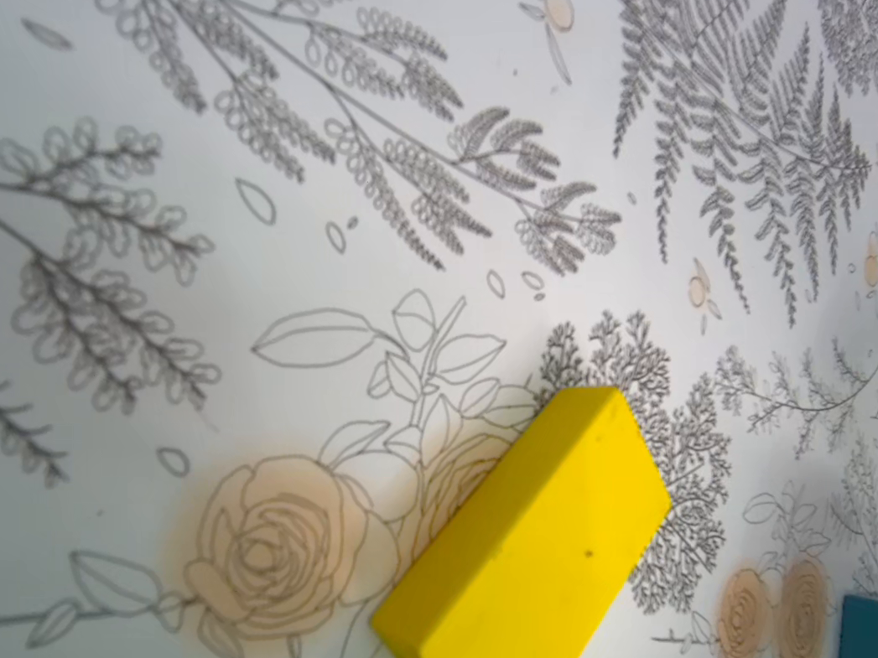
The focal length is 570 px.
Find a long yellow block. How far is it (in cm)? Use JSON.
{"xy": [488, 620], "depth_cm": 9.0}
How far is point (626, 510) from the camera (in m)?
0.11
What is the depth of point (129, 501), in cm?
7.4
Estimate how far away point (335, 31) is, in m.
0.09
